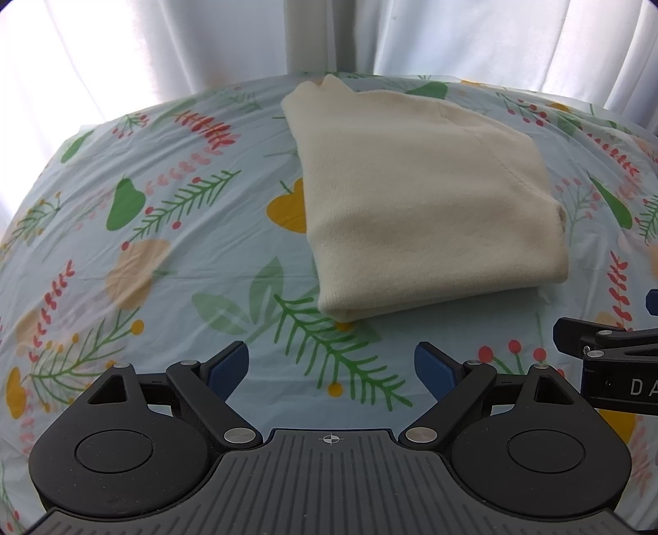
**Question:** How far off is the spot at (110, 267) from whoever took this picture in cm? A rough figure will do. Return JSON.
**Answer:** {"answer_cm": 25}

**Question:** I want to know how far the spot at (512, 168) is from the spot at (147, 271). Answer in cm. A rough figure will do. Return JSON.
**Answer:** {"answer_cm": 33}

**Question:** does the spot at (512, 168) sit closer to the lens than the spot at (244, 213) does
Return JSON.
**Answer:** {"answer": true}

**Question:** What's the z-distance of the spot at (169, 346) from the camera in cm? A rough figure will do. Return JSON.
**Answer:** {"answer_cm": 21}

